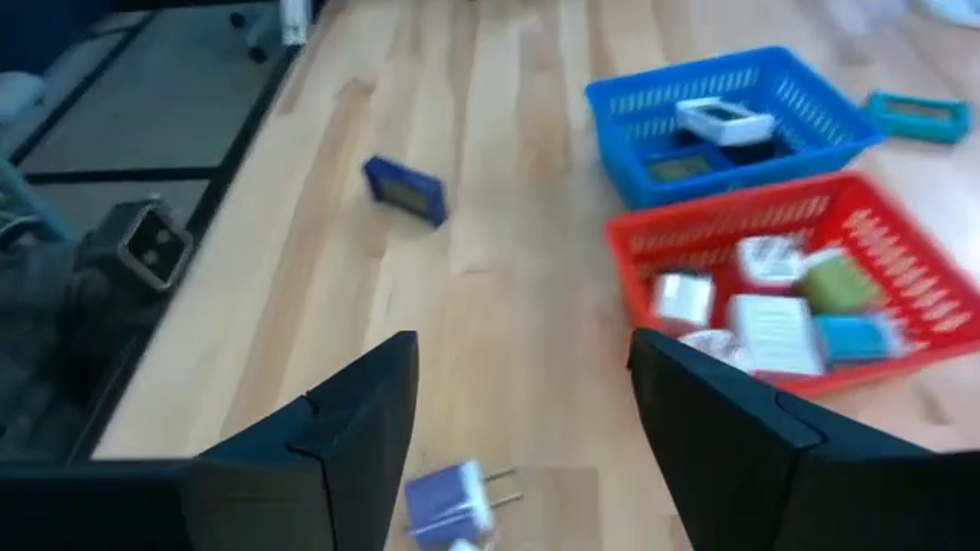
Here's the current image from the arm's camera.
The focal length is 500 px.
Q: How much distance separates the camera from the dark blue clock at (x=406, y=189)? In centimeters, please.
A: 34.5 centimeters
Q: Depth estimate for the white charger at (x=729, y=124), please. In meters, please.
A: 0.319 meters
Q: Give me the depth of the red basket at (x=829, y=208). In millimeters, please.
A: 291 millimeters
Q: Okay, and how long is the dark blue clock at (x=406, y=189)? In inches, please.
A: 2.6 inches
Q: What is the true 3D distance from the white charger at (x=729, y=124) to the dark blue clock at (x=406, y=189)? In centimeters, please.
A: 21.7 centimeters
